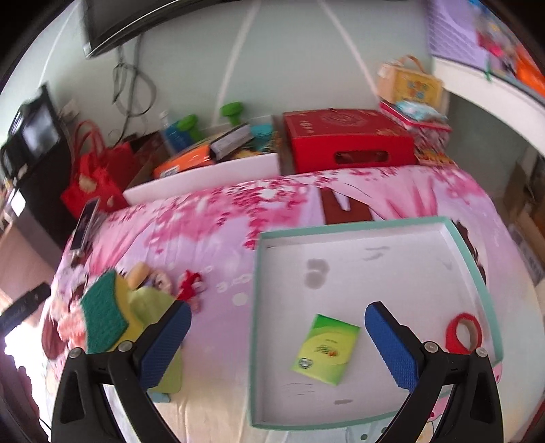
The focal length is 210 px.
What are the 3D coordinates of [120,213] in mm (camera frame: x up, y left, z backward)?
(69, 393, -419)

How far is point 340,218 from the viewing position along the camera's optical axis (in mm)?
303

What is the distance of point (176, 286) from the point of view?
0.871 ft

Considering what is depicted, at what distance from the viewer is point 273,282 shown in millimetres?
250

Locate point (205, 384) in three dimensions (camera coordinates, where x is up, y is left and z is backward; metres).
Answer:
(-0.154, 0.076, -0.177)

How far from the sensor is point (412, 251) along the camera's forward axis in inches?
9.51

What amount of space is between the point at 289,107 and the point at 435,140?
0.475m

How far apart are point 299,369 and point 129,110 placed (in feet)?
2.751

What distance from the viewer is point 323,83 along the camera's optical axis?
50.5 centimetres

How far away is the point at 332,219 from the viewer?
0.998ft

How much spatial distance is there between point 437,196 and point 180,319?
16.48 inches

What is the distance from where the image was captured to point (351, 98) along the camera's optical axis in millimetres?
538

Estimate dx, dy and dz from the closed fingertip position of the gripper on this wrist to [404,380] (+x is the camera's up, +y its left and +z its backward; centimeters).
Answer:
(-1.7, -4.8, 7.4)

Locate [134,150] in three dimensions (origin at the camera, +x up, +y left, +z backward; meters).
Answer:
(0.261, 0.411, -0.462)

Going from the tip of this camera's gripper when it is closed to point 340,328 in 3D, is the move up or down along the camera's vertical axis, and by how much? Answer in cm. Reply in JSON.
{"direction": "down", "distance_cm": 4.6}

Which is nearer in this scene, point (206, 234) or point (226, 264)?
point (226, 264)

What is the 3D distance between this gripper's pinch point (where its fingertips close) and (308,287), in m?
0.117

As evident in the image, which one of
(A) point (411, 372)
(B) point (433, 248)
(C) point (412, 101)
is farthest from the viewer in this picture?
(C) point (412, 101)

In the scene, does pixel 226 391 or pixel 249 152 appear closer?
pixel 226 391

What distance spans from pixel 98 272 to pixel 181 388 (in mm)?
295

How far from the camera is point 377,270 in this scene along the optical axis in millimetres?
236

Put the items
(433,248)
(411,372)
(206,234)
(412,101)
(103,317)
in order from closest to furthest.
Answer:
(411,372) → (103,317) → (433,248) → (206,234) → (412,101)

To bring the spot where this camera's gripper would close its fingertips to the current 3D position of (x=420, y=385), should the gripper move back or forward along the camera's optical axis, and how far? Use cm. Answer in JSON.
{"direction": "back", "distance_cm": 8.8}

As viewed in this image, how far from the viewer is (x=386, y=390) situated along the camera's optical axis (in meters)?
0.146

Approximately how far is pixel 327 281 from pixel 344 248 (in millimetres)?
54

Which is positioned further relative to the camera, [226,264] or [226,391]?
[226,264]

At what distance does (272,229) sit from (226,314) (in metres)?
0.139
